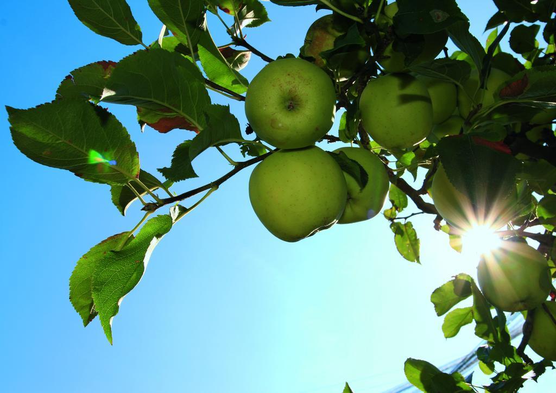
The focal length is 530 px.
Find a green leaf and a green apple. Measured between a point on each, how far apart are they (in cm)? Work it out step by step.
Green leaf: at (76, 140), depth ≈ 37.9 cm
Green apple: at (298, 192), depth ≈ 40.6 cm
Offset in the image plane ≈ 16.3 cm
Depth offset = 40.6 - 37.9 = 2.7 cm
Distance = √(offset in the image plane² + depth offset²) = √(16.3² + 2.7²) = 16.5 cm
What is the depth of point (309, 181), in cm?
40.5
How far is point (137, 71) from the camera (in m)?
0.364
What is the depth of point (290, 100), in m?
0.393
